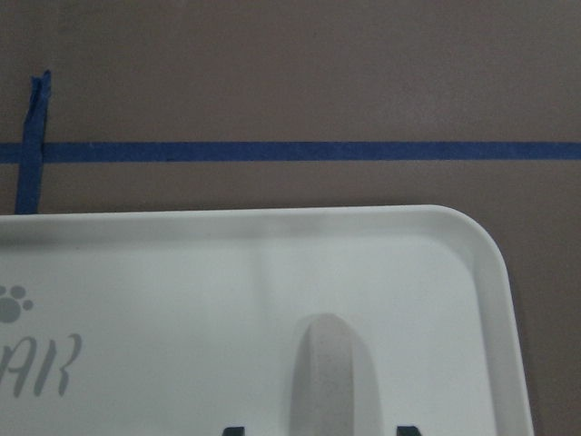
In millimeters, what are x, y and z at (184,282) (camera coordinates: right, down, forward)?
(-46, 27, 184)

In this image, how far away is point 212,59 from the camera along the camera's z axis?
21.1cm

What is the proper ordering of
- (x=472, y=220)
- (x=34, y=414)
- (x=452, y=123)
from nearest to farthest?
(x=34, y=414)
(x=472, y=220)
(x=452, y=123)

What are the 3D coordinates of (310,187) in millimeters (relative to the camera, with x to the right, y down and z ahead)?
(10, -15, 202)

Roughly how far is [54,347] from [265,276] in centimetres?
9.1

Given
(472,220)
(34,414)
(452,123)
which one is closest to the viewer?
(34,414)

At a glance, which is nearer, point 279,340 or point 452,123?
point 279,340

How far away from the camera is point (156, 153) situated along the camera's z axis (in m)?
0.198

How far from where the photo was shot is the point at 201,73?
0.686 feet

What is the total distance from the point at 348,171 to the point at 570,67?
0.145 meters

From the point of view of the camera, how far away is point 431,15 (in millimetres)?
230

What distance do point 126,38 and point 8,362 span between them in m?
0.157

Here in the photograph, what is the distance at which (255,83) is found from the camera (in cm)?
21.1

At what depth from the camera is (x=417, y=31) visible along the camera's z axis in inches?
8.96

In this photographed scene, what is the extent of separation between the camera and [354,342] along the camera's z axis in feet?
0.610

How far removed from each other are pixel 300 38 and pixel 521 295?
170mm

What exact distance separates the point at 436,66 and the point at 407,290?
0.394 ft

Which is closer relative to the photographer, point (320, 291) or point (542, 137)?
point (320, 291)

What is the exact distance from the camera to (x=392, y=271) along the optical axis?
0.641 ft

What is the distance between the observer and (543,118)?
8.85 inches

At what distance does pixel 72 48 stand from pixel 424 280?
0.665 ft

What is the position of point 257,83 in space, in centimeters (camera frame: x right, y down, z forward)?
(-1.7, -6.8, 21.1)

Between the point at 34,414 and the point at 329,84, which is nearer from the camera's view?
the point at 34,414
